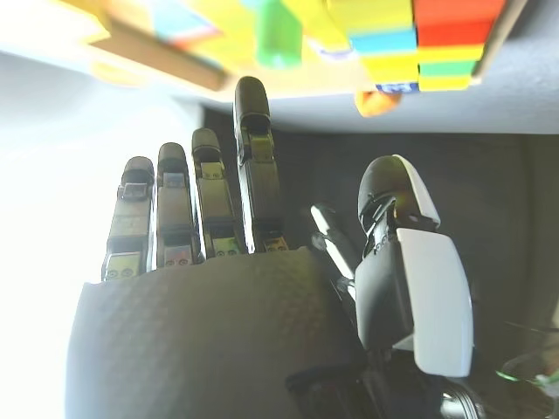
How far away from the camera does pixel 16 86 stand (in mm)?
285

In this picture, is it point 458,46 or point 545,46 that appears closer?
point 458,46

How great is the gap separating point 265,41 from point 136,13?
0.09 metres

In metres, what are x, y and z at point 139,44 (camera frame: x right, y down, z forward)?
(-0.104, -0.126, 0.195)

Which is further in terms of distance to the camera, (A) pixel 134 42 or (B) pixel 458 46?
(A) pixel 134 42

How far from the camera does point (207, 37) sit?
200mm

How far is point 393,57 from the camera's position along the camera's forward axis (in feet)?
0.50

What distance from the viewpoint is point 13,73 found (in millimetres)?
279

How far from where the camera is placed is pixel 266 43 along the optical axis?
0.491ft

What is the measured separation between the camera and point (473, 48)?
137 millimetres

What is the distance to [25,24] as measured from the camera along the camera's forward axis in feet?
0.37

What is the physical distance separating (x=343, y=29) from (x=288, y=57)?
4.0cm

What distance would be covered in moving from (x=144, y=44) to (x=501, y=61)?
0.33 meters

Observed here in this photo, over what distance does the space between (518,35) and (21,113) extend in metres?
0.49

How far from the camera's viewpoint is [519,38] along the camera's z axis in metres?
0.21

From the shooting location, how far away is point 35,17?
0.357 feet

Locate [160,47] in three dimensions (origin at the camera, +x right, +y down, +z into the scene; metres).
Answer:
(-0.096, -0.134, 0.212)

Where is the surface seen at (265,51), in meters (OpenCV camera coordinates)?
(-0.010, -0.092, 0.152)

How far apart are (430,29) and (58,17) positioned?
0.523ft

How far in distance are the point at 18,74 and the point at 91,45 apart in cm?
20.6

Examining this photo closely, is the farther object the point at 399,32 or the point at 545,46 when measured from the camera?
the point at 545,46
